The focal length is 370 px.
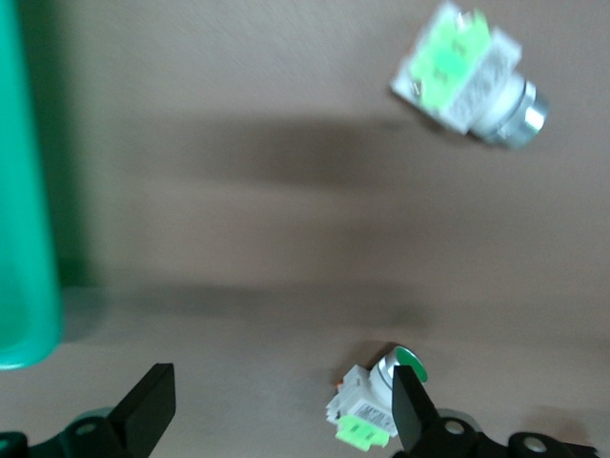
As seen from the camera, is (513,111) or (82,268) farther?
(82,268)

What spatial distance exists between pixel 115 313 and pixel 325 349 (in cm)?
12.9

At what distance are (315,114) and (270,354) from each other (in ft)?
0.482

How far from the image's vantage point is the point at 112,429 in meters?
0.104

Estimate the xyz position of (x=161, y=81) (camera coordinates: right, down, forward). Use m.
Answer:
(-0.068, -0.070, 0.170)

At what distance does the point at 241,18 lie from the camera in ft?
0.525

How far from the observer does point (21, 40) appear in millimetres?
140

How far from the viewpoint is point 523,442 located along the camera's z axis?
0.316ft

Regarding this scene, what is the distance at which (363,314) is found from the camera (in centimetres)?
22.2

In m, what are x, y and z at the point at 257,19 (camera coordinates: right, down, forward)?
(-0.022, -0.093, 0.160)

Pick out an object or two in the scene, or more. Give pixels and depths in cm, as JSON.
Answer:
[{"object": "green tray", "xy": [24, 191], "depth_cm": 15.8}, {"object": "green button", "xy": [367, 414], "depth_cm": 21.7}]

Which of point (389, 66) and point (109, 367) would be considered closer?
point (389, 66)

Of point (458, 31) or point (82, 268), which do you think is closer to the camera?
point (458, 31)

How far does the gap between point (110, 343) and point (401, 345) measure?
0.182m

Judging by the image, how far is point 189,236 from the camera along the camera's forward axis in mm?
200

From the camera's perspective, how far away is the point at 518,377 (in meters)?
0.242

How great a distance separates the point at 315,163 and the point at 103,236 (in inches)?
4.76

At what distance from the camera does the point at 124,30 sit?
0.161m
